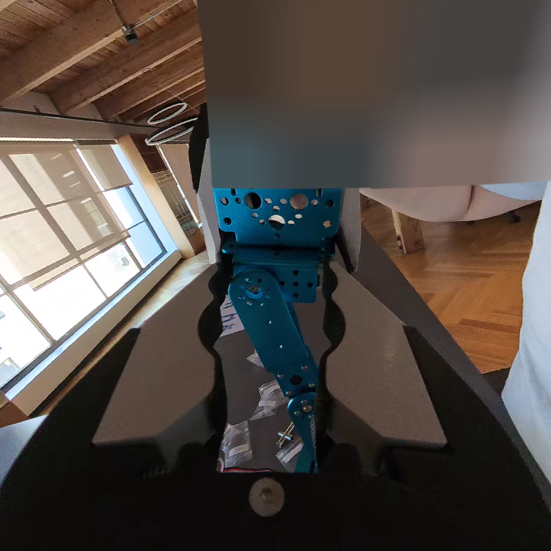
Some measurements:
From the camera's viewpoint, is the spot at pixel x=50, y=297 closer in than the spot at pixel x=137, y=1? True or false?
False.
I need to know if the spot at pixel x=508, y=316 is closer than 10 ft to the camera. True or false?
True.
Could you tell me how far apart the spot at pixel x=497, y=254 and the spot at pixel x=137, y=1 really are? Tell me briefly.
Somewhere around 14.3 ft.
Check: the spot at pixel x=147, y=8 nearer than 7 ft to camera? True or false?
False.
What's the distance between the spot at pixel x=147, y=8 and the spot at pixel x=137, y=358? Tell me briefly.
About 14.9 ft, straight-line.
